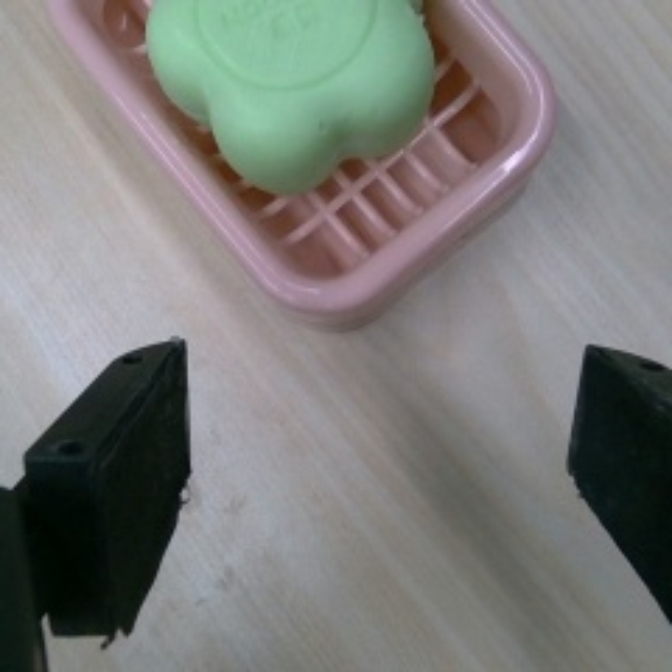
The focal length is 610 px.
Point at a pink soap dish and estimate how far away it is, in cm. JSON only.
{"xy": [337, 245], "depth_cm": 16.2}
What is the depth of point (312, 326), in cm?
17.2
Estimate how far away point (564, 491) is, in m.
0.167
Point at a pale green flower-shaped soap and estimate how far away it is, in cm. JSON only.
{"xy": [295, 74], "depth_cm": 12.7}
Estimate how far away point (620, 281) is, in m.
0.168
